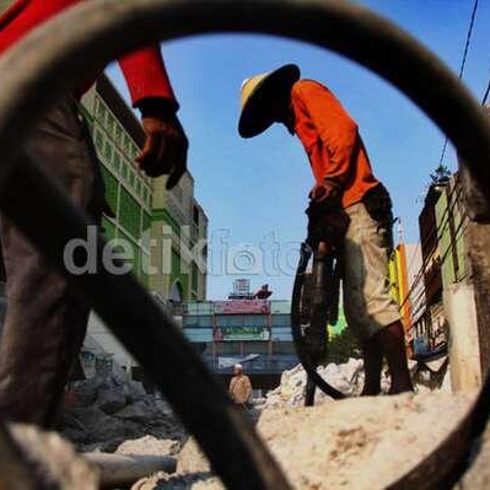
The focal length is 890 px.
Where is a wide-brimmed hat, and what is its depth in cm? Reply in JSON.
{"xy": [262, 97], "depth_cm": 427.2}
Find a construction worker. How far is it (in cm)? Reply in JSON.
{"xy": [339, 208], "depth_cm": 388.5}
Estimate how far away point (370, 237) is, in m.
3.807
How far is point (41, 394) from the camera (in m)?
2.468
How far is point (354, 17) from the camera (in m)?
1.876
